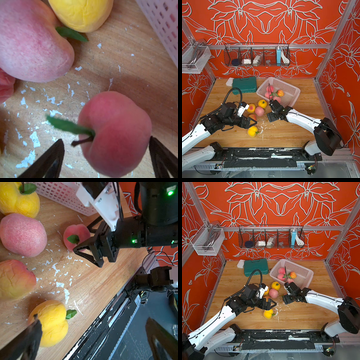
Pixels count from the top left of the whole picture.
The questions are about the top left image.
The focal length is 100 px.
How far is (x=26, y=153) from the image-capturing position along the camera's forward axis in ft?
0.584

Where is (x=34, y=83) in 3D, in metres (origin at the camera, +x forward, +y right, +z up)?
(0.173, -0.083, 0.008)

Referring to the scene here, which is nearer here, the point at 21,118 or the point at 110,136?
the point at 110,136

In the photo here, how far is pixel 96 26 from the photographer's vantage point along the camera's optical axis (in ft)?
0.386

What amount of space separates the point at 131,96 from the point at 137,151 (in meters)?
0.079

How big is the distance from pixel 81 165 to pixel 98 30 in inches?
7.49

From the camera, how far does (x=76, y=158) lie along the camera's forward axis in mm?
159

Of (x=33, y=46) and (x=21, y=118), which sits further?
(x=21, y=118)

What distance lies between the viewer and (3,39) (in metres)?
0.093

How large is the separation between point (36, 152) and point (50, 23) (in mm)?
171

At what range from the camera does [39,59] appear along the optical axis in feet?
0.327

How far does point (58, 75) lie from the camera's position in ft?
0.419

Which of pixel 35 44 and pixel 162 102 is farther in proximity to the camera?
pixel 162 102

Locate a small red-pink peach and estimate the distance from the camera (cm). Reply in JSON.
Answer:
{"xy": [115, 132], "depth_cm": 7.6}

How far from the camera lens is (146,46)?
0.131 meters

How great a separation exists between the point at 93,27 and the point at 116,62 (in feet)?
0.174

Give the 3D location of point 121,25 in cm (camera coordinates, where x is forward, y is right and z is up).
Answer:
(14.0, 4.8, 8.8)

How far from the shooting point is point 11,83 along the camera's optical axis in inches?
6.17
